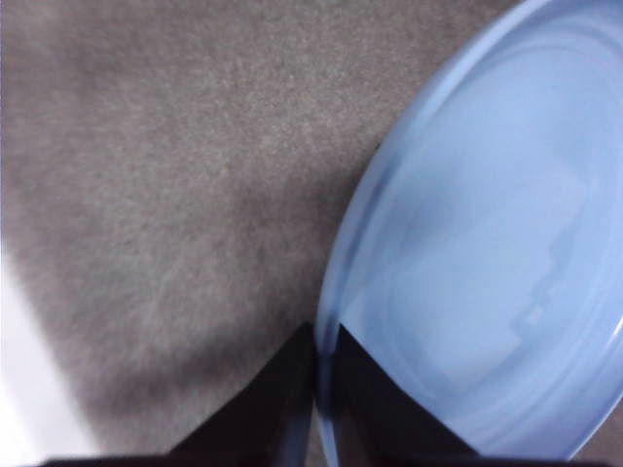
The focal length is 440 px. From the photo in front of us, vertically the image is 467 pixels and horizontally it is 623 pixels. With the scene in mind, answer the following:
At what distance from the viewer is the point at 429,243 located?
0.152 meters

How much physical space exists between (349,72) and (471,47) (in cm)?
6.9

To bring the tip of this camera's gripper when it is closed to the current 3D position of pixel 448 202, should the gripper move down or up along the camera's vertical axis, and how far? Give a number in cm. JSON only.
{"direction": "up", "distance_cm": 4.0}

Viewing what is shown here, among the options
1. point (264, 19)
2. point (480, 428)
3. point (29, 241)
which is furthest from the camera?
point (480, 428)

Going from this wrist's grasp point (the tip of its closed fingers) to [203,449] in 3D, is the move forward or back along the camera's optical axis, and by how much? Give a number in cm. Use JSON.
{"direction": "back", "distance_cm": 5.5}

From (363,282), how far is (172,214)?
2.84 inches

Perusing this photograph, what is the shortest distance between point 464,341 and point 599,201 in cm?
7.8

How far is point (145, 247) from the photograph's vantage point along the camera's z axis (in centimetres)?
15.4

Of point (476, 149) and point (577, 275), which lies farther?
point (577, 275)

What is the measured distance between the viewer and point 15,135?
139 mm

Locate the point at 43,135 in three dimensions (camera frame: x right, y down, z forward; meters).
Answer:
(-0.089, -0.031, 0.142)

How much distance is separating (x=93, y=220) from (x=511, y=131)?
14.5 centimetres

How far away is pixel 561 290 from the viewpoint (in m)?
0.187

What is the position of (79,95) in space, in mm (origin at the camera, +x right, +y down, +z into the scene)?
(-78, -45, 144)

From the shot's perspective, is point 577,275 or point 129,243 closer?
point 129,243

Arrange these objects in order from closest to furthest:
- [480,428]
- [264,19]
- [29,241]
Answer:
[29,241], [264,19], [480,428]

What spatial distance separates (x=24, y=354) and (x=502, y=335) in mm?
175

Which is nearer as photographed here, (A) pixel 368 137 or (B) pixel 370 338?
(B) pixel 370 338

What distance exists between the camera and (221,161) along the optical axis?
0.161 meters

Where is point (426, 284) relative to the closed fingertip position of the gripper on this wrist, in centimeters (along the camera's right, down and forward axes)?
(3.7, -1.1, 3.3)

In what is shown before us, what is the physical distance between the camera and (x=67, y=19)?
0.142 metres

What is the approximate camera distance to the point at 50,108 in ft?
0.465

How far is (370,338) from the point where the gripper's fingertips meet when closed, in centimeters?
3.1

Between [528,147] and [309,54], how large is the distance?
8.8 centimetres

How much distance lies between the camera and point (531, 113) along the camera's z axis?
151 millimetres

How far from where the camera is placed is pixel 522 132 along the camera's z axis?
15.3 cm

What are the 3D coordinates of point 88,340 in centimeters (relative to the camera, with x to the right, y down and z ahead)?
(-7.9, 3.7, 15.0)
